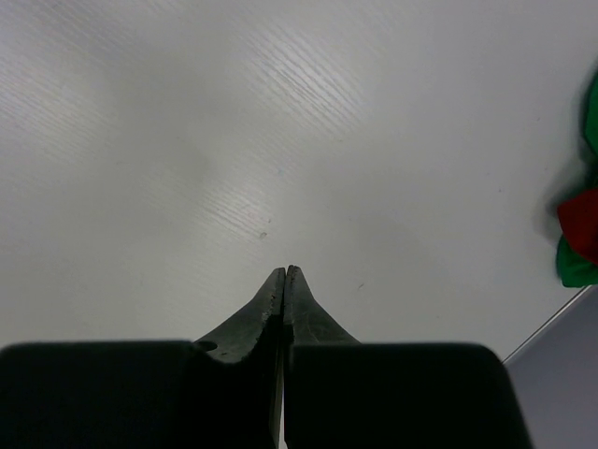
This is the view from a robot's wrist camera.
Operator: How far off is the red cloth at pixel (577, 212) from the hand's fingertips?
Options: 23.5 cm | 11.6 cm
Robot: 23.5 cm
